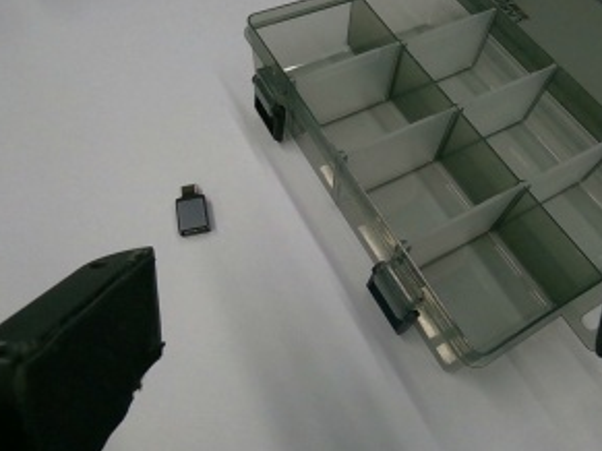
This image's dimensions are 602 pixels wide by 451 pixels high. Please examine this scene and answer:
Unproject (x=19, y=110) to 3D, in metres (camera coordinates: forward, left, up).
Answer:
(0.259, 0.155, 0.064)

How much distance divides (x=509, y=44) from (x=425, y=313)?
0.537ft

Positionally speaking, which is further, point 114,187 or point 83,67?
point 83,67

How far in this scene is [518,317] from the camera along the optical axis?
20.0 centimetres

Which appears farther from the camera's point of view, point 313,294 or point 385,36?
point 385,36

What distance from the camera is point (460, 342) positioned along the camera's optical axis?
15.8 cm

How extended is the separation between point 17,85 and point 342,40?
0.19 meters

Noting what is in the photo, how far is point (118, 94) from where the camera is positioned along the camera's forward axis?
26.5 cm

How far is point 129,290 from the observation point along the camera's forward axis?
79mm

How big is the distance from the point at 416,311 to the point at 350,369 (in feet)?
0.14

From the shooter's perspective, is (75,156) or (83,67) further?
(83,67)

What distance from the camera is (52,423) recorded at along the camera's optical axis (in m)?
0.06

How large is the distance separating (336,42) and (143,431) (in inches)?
8.98

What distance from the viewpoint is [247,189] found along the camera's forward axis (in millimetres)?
234

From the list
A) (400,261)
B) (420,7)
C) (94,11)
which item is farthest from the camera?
(94,11)

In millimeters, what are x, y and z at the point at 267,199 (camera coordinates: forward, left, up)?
(231, 16, 13)

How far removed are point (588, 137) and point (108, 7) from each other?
12.17 inches

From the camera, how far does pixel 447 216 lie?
0.23 m

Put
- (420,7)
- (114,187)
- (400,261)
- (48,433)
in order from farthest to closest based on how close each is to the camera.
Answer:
1. (420,7)
2. (114,187)
3. (400,261)
4. (48,433)

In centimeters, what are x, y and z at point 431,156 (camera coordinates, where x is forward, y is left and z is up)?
(23.2, -6.9, 3.6)

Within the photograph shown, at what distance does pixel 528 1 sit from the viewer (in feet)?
0.95

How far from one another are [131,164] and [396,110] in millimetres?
148

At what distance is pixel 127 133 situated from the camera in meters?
0.25
